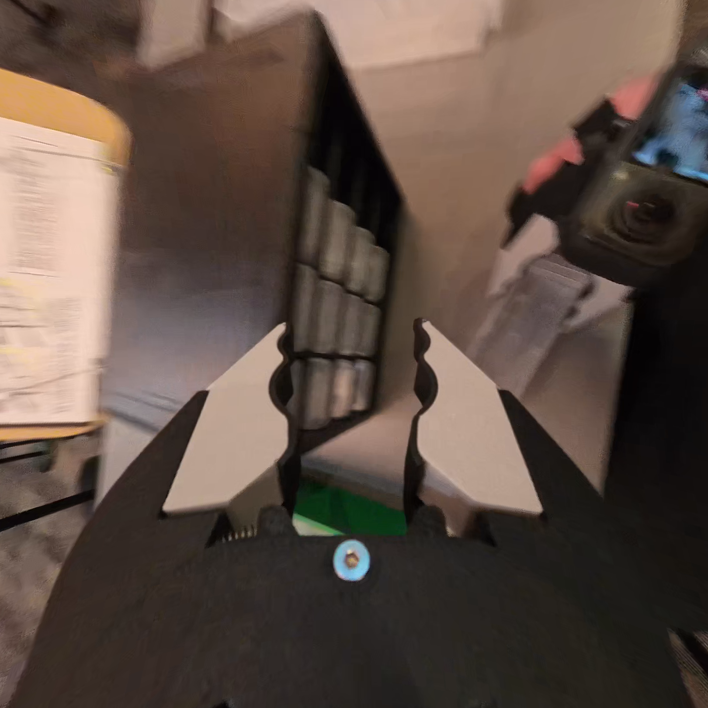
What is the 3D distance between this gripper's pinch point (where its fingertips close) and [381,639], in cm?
12.4

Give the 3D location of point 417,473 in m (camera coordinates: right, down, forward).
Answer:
(0.015, 0.029, 0.071)

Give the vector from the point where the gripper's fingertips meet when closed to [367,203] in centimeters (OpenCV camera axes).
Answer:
(1.3, -12.6, 12.8)

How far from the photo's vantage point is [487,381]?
9.4cm

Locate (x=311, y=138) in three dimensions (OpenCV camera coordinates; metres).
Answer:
(-0.024, -0.122, 0.168)

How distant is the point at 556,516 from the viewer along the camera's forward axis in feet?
0.19

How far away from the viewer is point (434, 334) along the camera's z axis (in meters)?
0.12

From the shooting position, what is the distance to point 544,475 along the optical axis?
6.6 centimetres

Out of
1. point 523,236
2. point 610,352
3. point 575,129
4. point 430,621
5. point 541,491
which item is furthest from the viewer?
point 610,352

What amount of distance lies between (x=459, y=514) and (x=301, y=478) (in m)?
0.38

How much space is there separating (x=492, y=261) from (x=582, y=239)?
0.649 feet

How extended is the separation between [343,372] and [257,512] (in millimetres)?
206

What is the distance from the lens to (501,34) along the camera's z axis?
0.32 meters

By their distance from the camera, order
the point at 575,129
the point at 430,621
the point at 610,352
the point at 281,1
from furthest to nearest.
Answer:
the point at 281,1, the point at 610,352, the point at 575,129, the point at 430,621

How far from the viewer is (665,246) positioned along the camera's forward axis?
12.3cm

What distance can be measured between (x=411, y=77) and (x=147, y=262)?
373 mm

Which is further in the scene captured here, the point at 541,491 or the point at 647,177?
the point at 647,177

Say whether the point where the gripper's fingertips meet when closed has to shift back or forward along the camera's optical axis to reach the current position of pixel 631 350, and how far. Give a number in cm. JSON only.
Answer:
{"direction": "forward", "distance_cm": 12.6}

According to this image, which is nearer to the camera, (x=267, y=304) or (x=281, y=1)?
(x=267, y=304)

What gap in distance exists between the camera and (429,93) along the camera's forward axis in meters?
0.35

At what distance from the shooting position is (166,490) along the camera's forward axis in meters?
0.06

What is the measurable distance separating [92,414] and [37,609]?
2799mm

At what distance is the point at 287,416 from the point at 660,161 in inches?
7.26

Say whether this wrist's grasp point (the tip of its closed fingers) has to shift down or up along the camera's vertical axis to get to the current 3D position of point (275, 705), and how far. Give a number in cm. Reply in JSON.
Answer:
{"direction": "down", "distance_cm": 5.8}

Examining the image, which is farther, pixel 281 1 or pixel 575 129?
pixel 281 1

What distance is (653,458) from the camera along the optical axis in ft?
0.88

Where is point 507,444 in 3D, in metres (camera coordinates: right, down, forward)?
(0.038, 0.022, 0.074)
